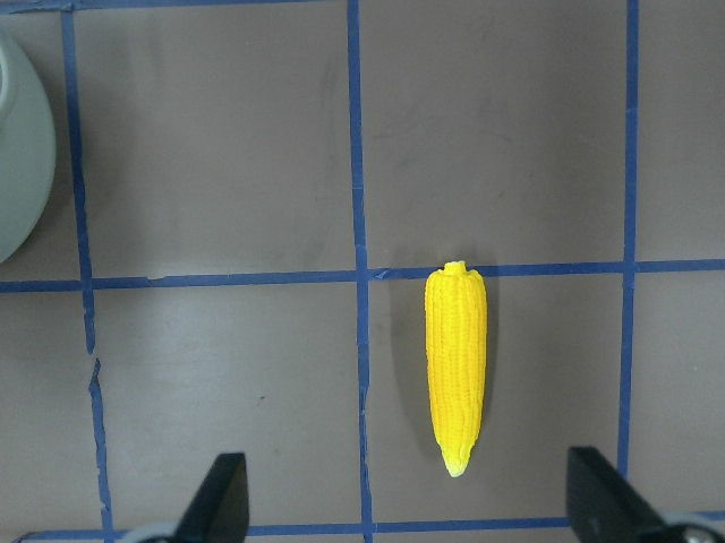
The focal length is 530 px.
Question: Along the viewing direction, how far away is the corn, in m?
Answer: 0.424

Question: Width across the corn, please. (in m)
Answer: 0.046

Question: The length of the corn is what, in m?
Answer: 0.189

